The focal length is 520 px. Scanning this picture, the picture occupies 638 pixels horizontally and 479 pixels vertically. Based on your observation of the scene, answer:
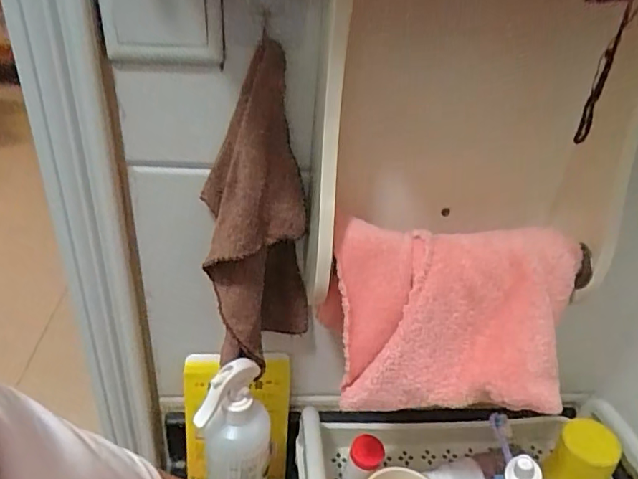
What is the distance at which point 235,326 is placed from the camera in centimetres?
46.7

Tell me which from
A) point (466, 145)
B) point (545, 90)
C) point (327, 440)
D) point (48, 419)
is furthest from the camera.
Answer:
point (327, 440)

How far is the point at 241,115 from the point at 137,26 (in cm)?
9.8

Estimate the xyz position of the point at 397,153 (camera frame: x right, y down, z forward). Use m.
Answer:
(0.069, -0.075, 0.461)

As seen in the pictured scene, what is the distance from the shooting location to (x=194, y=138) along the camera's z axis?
0.445m

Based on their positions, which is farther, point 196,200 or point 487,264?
point 196,200

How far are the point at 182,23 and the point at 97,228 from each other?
0.202 metres

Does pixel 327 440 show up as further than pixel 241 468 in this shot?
Yes

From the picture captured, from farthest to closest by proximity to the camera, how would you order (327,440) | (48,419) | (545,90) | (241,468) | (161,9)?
(327,440) → (241,468) → (161,9) → (545,90) → (48,419)

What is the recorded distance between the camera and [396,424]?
63.6 centimetres

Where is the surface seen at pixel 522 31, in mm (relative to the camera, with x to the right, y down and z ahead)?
(89, -91, 229)

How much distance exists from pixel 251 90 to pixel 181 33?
0.217ft

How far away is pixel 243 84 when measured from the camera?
0.409 m

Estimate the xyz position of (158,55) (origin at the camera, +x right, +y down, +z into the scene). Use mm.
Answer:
(-123, -141, 401)

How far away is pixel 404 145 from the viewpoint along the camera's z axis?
437 millimetres

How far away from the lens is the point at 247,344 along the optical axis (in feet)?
1.564

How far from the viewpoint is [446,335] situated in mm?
418

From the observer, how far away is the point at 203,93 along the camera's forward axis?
422mm

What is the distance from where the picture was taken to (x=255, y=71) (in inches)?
15.67

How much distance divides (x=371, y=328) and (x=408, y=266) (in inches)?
2.30

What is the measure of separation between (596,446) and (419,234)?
0.949 feet

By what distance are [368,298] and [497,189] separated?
0.638 ft
